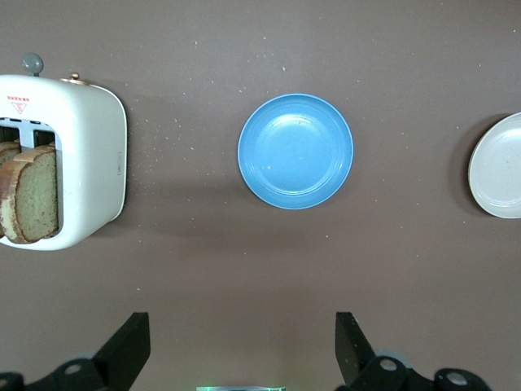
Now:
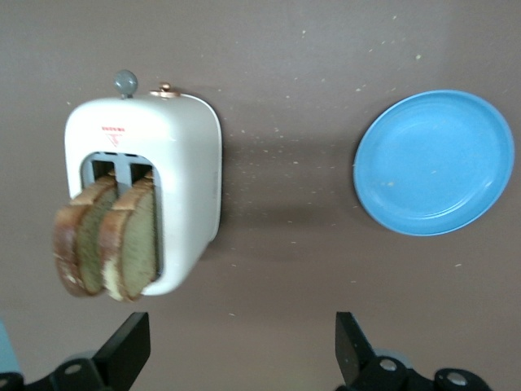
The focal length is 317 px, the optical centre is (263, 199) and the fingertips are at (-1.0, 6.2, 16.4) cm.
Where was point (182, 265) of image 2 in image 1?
[82, 223]
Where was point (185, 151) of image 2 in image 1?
[86, 123]
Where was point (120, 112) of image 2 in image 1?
[25, 86]
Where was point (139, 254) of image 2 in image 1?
[37, 204]
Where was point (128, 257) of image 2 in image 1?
[24, 200]
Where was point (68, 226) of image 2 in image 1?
out of view
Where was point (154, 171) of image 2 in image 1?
[56, 137]
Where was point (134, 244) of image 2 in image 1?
[32, 193]
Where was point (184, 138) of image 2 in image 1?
[85, 113]
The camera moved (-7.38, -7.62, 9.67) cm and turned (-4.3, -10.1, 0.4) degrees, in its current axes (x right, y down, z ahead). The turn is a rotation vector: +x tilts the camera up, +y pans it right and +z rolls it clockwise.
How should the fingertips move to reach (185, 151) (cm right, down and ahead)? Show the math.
In image 1: (86, 123)
Lens distortion: small
Corrected for the turn = (86, 123) rotated by (4.3, 10.1, -0.4) degrees = (150, 105)
Disparity in y = 105 - 151 = -46 px
Pixels from centre = 105 - 199 = -94 px
Depth = (focal length * move down - pixels from centre * move ahead) / disparity = (317 * (-7.62) - (-94) * 9.67) / (-46) = (-2415.54 - (-908.98)) / (-46) = -1506.56 / (-46) = 32.8 cm
Right of the camera = (x - centre x) * depth / focal length = (185 - 263) * 32.8 / 317 = -8.1 cm
Down from the camera = (y - centre y) * depth / focal length = (151 - 199) * 32.8 / 317 = -5.0 cm
Offset = (right, down, depth) - fingertips = (-8.1, -5.0, 32.8) - (-1.0, 6.2, 16.4) = (-7.1, -11.2, 16.4) cm
Would the fingertips close on that exact spot? no
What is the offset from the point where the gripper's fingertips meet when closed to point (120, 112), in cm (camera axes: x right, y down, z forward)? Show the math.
In image 1: (25, 86)
Lens distortion: small
Corrected for the turn = (25, 86) rotated by (4.3, 10.1, -0.4) degrees = (97, 73)
Disparity in y = 73 - 112 = -39 px
Pixels from centre = 73 - 199 = -126 px
Depth = (focal length * move down - pixels from centre * move ahead) / disparity = (317 * (-7.62) - (-126) * 9.67) / (-39) = (-2415.54 - (-1218.42)) / (-39) = -1197.12 / (-39) = 30.7 cm
Right of the camera ≈ -14.1 cm
Down from the camera ≈ -8.5 cm
Offset = (right, down, depth) - fingertips = (-14.1, -8.5, 30.7) - (-1.0, 6.2, 16.4) = (-13.1, -14.7, 14.3) cm
Would the fingertips close on that exact spot? no
